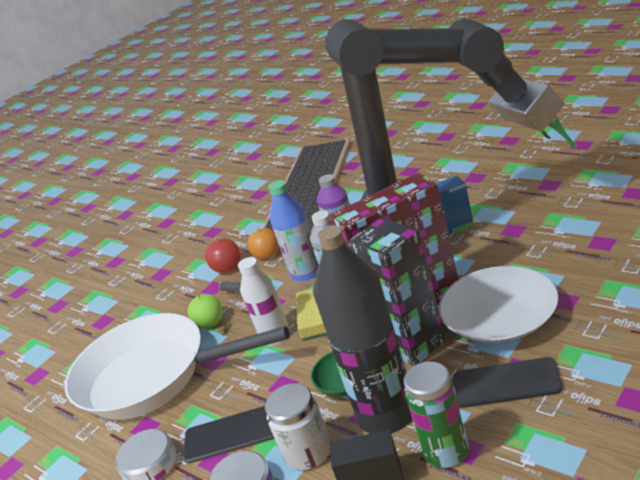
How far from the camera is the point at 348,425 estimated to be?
42.78 inches

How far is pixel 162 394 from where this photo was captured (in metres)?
1.211

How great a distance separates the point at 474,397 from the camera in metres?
1.054

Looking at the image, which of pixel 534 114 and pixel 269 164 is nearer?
pixel 534 114

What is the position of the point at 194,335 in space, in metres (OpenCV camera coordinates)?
(-0.218, 0.166, 1.320)

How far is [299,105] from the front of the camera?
2207 mm

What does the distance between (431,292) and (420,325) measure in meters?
0.052

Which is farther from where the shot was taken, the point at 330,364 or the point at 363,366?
the point at 330,364

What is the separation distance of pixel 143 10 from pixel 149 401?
2.869 meters

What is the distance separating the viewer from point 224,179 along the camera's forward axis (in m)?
1.916

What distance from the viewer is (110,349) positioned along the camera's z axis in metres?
1.376

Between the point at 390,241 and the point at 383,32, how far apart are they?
1.063 feet

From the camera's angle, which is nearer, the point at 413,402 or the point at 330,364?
the point at 413,402

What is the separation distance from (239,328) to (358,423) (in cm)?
36.0

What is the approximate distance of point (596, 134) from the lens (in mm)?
1593

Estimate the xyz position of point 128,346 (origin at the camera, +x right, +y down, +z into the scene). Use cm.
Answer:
(-35.0, 19.4, 138.7)

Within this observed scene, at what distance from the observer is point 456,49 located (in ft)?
3.857
